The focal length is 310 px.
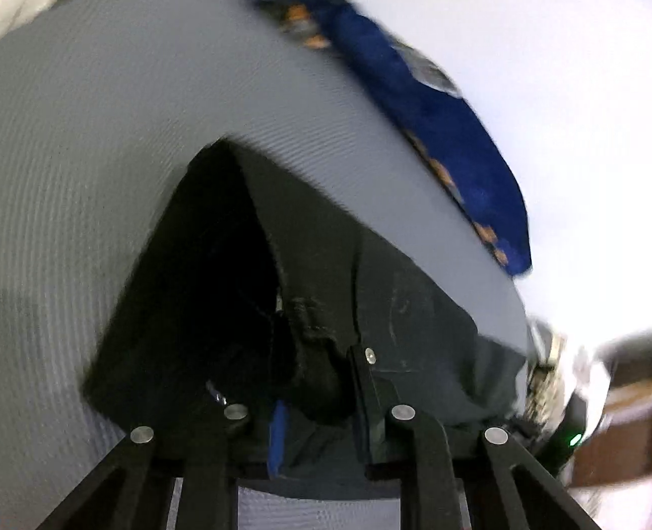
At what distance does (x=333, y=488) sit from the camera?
188mm

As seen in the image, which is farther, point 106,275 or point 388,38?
point 388,38

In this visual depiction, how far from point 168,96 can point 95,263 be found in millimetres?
127

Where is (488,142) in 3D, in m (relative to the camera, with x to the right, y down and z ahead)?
(0.266, -0.201, 0.426)

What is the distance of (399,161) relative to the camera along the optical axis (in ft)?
1.244

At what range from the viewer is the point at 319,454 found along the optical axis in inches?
7.29

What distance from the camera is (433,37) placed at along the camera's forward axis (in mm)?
375

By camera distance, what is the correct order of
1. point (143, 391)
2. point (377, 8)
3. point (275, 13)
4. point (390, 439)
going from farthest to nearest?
point (377, 8), point (275, 13), point (143, 391), point (390, 439)

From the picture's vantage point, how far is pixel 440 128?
0.409 meters

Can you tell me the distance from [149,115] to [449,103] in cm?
39.0

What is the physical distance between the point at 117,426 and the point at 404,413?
13.5 centimetres

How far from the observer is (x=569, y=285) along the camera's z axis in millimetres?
768

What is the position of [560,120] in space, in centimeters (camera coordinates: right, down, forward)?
(44.5, -27.4, 41.1)

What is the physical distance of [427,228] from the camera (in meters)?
0.387

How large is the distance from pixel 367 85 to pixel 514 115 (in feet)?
0.970

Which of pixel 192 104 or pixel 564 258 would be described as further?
pixel 564 258

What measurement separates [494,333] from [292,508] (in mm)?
492

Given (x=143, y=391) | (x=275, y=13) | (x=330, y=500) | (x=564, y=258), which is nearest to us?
(x=143, y=391)

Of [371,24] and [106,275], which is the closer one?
[106,275]

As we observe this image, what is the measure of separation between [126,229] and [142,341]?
6.2 cm

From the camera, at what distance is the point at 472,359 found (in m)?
0.350

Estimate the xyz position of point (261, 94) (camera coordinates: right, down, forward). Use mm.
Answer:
(-55, -149, 237)

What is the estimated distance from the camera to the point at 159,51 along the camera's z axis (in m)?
0.172
